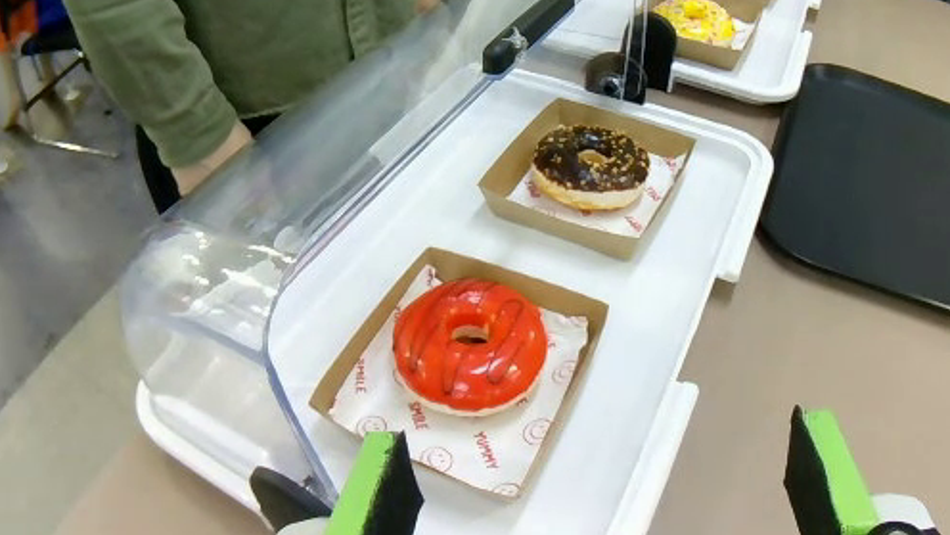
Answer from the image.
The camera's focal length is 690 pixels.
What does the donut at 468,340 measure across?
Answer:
Around 3.6 inches
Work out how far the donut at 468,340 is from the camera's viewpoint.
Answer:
Around 16.2 inches
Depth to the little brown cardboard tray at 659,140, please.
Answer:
Around 23.1 inches
